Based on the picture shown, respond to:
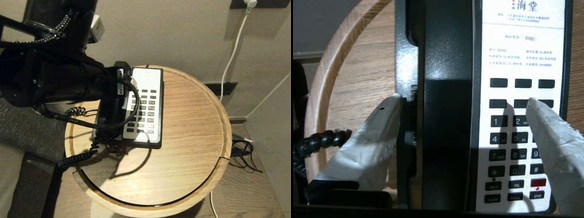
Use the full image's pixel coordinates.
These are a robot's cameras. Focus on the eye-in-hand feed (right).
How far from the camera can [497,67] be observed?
0.424ft

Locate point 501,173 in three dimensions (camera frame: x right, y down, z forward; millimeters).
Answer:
(43, 44, 130)

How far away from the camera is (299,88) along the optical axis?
729 mm

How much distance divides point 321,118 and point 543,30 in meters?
0.211

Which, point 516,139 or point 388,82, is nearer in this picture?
point 516,139

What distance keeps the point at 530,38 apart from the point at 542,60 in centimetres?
1.9

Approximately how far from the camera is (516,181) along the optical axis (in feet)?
0.431

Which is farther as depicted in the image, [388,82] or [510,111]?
[388,82]

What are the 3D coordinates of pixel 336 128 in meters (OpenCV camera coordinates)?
(-0.105, 0.020, 0.205)

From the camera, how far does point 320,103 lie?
0.643ft

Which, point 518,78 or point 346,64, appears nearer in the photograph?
point 518,78

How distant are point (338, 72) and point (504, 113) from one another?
6.71 inches

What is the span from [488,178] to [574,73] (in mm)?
202

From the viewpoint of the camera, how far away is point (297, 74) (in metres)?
0.719

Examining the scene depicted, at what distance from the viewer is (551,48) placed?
0.140 meters

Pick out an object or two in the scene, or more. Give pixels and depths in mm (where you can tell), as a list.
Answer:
- keys (515, 139): 127 mm
- black phone handset (445, 105)

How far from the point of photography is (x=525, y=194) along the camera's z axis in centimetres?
12.9

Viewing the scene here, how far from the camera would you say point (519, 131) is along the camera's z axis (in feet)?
0.414
